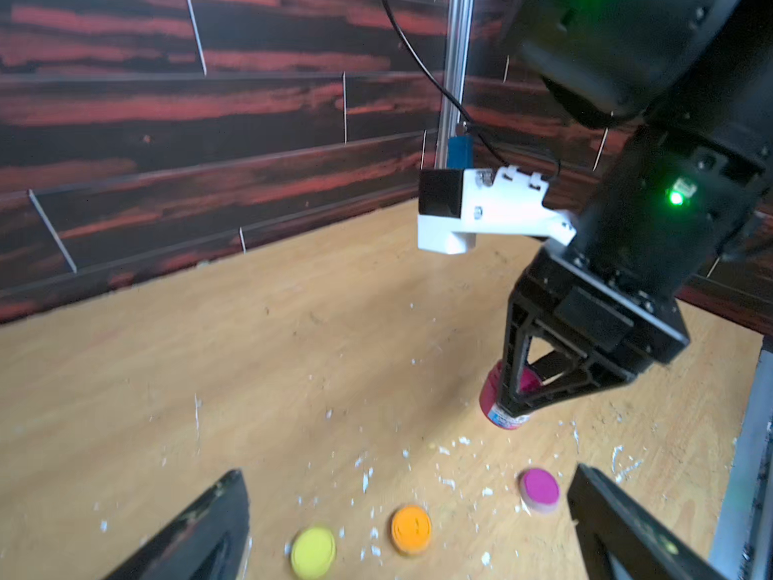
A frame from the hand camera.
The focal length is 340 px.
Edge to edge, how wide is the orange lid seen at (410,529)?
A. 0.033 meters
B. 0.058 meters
A

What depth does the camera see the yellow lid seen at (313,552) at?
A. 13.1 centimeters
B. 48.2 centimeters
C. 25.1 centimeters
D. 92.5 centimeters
C

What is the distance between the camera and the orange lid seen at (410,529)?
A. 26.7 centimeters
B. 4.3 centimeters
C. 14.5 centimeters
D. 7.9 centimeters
A

